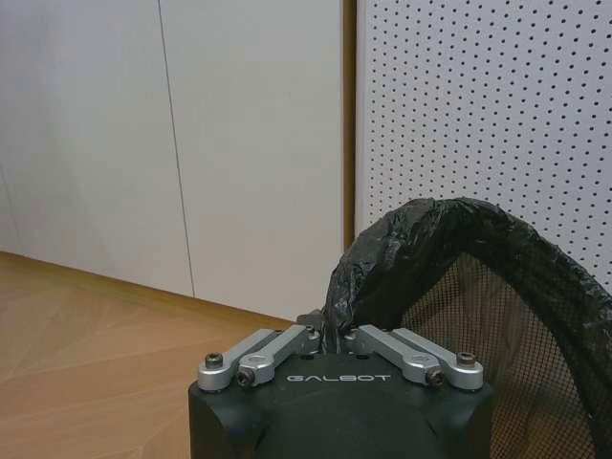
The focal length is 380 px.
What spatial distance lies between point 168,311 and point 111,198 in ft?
1.107

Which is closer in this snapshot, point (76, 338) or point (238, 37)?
point (238, 37)

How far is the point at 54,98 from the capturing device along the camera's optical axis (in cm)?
99.5

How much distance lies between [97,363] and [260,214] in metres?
0.486

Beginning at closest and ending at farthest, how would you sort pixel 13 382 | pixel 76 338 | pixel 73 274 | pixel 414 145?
1. pixel 414 145
2. pixel 13 382
3. pixel 76 338
4. pixel 73 274

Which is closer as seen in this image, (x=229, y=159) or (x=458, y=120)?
(x=458, y=120)

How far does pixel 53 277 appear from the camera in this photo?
4.186 ft

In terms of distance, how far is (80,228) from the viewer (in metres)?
1.096

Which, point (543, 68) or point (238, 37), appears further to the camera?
point (238, 37)

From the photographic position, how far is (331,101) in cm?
65.3

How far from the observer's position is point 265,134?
730 millimetres

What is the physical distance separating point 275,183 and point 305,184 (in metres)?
0.067

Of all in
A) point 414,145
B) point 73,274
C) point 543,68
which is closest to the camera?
point 543,68

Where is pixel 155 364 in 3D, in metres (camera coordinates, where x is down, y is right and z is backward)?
(0.281, -0.324, -0.808)

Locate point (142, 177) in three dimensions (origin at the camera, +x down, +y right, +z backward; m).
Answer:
(-0.139, -0.398, -0.918)

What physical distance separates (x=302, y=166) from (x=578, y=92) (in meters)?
0.431

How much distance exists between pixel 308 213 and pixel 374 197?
0.438 feet

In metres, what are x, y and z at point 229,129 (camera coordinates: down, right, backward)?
(-0.212, -0.154, -0.765)

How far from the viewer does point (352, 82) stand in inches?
25.47

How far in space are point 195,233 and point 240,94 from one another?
33.8 cm

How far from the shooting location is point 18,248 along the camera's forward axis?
50.86 inches

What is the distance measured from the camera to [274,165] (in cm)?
73.9

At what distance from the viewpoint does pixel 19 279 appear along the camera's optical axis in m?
1.266
